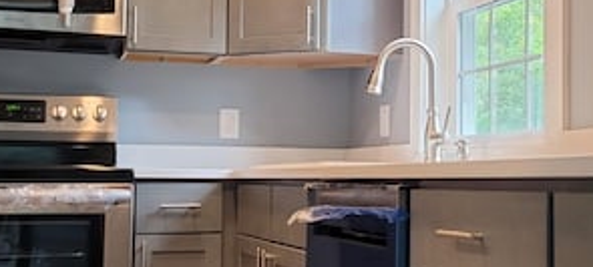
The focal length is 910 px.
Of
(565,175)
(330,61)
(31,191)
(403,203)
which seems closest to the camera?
(565,175)

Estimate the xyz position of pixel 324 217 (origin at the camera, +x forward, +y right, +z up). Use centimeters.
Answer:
(214, 7, -20)

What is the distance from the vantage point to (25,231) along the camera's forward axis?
291 cm

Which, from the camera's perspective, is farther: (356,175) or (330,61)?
(330,61)

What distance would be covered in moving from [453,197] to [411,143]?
1.52 meters

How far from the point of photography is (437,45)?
3113mm

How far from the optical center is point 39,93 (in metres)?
3.49

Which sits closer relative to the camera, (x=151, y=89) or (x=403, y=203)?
(x=403, y=203)

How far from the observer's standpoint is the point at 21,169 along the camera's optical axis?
293 centimetres

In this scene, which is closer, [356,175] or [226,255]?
[356,175]

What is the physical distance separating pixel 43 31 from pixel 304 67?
1041mm

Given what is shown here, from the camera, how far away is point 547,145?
2.25 meters

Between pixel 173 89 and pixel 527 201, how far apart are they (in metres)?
2.45

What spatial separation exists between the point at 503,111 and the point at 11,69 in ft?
6.13

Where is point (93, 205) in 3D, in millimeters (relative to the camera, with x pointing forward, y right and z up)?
(2959, -644, -230)

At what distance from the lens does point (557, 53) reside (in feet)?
7.31

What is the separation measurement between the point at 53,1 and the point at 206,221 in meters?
0.94

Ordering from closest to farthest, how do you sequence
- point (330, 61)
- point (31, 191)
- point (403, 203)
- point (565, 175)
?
point (565, 175) → point (403, 203) → point (31, 191) → point (330, 61)

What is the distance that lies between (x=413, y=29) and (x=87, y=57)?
50.3 inches

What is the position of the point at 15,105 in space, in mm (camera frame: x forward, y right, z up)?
(3348, -1007, 102)

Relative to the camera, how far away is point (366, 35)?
3.30 meters

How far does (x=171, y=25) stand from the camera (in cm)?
336

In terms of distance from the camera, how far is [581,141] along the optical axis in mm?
2119
